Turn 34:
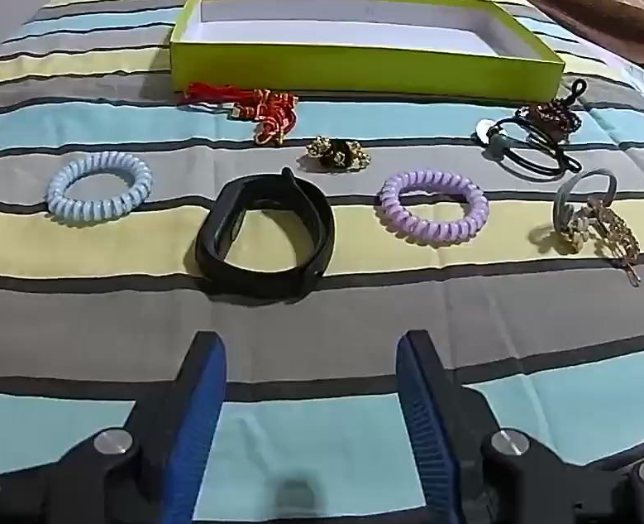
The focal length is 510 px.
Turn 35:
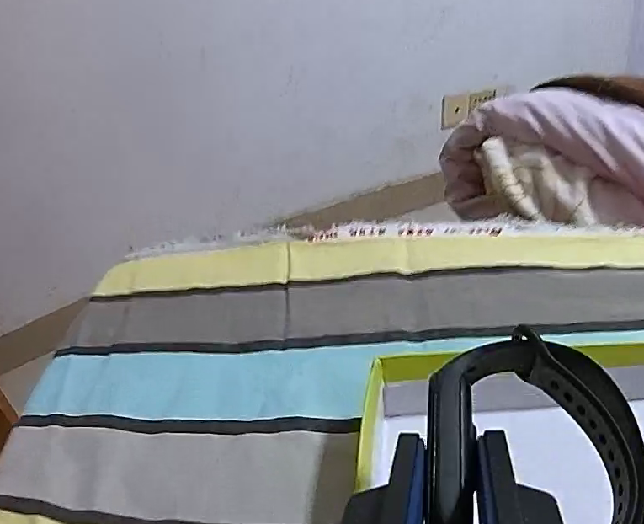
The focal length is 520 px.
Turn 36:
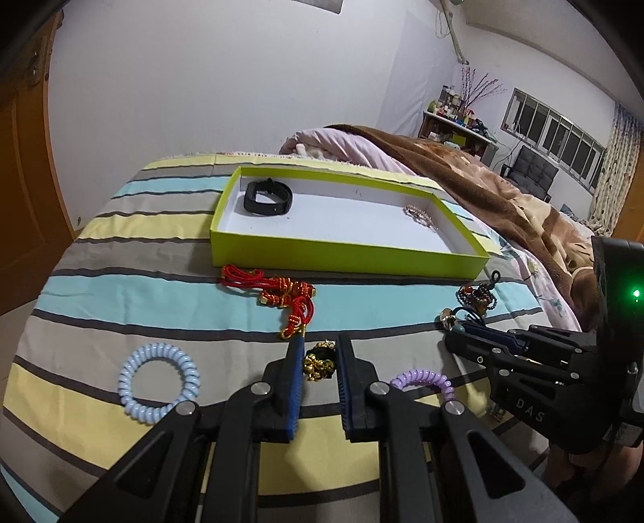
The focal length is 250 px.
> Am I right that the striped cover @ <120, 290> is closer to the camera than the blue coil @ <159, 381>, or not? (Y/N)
N
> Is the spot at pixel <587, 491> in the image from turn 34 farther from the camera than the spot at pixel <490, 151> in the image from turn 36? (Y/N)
N
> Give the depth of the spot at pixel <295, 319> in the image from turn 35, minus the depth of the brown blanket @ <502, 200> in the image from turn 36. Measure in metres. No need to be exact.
-0.33 m
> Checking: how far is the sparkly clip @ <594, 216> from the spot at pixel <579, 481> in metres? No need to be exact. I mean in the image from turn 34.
0.21 m
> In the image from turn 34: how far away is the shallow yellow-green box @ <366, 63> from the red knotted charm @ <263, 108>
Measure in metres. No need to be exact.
0.08 m
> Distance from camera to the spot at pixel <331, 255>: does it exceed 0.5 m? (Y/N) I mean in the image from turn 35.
N
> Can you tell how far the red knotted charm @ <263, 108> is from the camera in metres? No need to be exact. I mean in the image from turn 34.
0.29 m
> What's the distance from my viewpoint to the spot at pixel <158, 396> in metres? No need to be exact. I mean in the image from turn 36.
0.11 m
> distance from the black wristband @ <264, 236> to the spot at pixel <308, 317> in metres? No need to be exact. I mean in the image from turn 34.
0.05 m
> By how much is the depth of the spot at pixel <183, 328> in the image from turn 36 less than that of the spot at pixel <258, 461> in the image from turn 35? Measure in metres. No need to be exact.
0.05 m
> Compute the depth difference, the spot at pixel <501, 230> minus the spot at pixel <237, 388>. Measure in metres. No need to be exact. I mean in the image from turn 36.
0.37 m
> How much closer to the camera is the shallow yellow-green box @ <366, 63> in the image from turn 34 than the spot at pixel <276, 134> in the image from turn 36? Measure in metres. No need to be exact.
0.92 m
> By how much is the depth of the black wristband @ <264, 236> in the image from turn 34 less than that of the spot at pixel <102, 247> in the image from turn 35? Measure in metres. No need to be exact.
0.89 m
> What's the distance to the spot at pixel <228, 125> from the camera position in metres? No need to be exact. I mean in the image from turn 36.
1.02 m
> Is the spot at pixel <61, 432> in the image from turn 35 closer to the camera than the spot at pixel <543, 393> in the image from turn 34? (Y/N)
N
